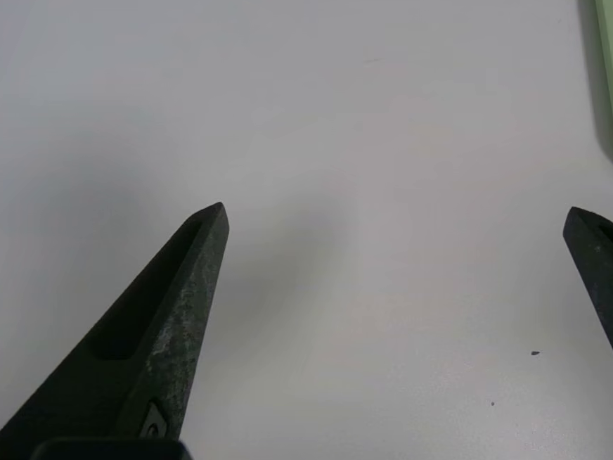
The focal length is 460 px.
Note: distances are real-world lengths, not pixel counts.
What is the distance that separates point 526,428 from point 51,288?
0.932ft

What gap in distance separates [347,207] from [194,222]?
16.5 centimetres

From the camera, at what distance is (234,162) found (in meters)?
0.287

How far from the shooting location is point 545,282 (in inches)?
9.87

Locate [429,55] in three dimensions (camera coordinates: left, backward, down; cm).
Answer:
(-8.0, -28.7, -11.3)

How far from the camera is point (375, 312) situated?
0.849 ft

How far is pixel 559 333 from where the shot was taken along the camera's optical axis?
0.244m

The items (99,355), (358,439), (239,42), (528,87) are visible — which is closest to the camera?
(99,355)

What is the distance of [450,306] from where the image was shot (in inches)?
10.02

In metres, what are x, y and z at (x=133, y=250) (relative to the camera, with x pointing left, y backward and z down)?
(0.101, -0.283, 0.012)

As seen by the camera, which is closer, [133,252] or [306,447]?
[306,447]

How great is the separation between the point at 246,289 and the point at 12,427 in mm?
201

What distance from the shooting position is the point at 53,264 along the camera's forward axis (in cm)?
28.6

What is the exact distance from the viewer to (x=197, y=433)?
257 millimetres

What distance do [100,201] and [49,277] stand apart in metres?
0.053

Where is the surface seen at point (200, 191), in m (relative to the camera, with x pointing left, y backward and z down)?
(0.063, -0.285, -0.023)

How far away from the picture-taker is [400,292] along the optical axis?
0.260 metres

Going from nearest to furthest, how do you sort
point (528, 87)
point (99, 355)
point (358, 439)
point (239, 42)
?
point (99, 355)
point (358, 439)
point (528, 87)
point (239, 42)

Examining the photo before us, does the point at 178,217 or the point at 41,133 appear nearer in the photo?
the point at 178,217

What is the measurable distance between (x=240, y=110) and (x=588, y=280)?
9.35 inches

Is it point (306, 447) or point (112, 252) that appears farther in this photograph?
point (112, 252)

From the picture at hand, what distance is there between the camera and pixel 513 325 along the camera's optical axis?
248mm

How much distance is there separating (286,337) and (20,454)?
0.658 ft
